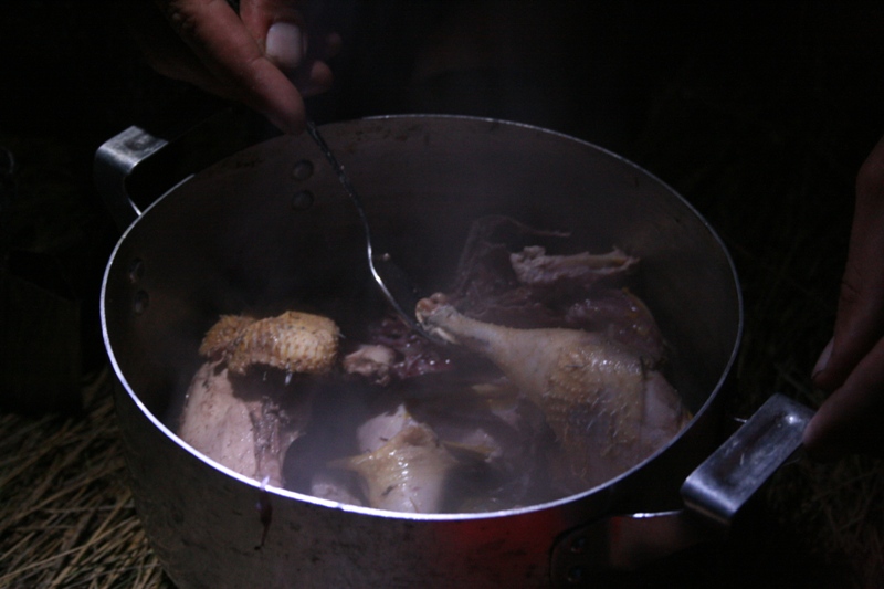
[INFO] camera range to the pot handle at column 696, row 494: 41 cm.
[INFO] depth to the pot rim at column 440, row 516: 42 cm.
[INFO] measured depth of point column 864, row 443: 42 cm.
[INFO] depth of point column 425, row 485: 53 cm.
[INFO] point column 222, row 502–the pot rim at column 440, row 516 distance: 9 cm.
